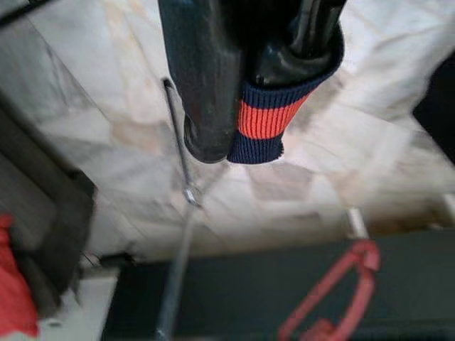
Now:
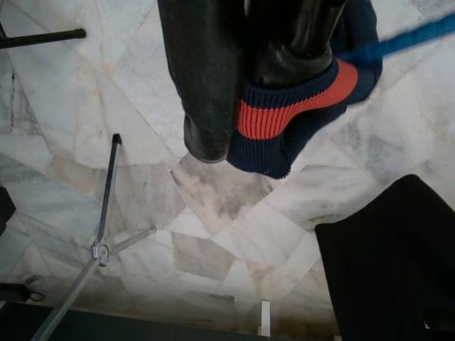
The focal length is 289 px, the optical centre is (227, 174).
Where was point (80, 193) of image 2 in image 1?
[148, 153]
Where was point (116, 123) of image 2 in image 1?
[162, 65]
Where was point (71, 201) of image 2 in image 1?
[141, 163]
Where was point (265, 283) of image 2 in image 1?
[349, 189]
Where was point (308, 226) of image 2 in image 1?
[389, 115]
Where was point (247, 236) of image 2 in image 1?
[322, 147]
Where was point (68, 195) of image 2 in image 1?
[137, 158]
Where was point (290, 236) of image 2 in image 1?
[370, 133]
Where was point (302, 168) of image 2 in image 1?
[374, 48]
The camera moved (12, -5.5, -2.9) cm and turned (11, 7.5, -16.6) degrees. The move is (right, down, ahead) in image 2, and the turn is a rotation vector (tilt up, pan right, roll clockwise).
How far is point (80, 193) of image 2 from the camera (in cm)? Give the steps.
In image 1: (148, 153)
Lens distortion: small
Corrected for the turn = (148, 153) rotated by (-11, -7.5, 16.6) degrees = (108, 180)
Shift in x = 108 - 80 = 28 px
Pixels from centre = 108 - 227 = -119 px
Depth = (focal length × move right - pixels from centre × move ahead) / shift = (289 × 12 - (-119) × (-2.9)) / 28 = (3468 - 345.1) / 28 = 3122.9 / 28 = 111.5 cm
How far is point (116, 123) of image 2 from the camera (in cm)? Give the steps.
In image 1: (162, 65)
Lens distortion: small
Corrected for the turn = (162, 65) rotated by (-11, -7.5, 16.6) degrees = (152, 103)
Shift in x = 152 - 116 = 36 px
Pixels from centre = 152 - 227 = -75 px
Depth = (focal length × move right - pixels from centre × move ahead) / shift = (289 × 12 - (-75) × (-2.9)) / 36 = (3468 - 217.5) / 36 = 3250.5 / 36 = 90.3 cm
